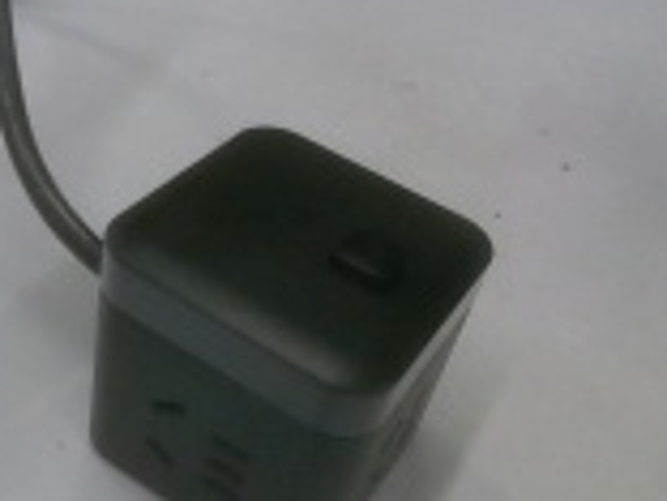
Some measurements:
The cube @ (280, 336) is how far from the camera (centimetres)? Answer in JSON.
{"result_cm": 15.3}
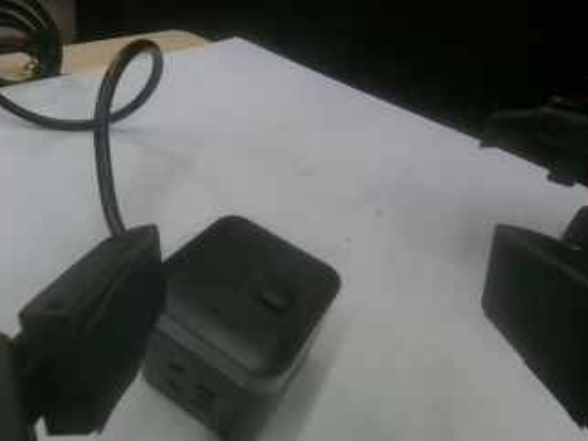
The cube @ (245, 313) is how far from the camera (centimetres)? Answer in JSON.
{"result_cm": 13.6}
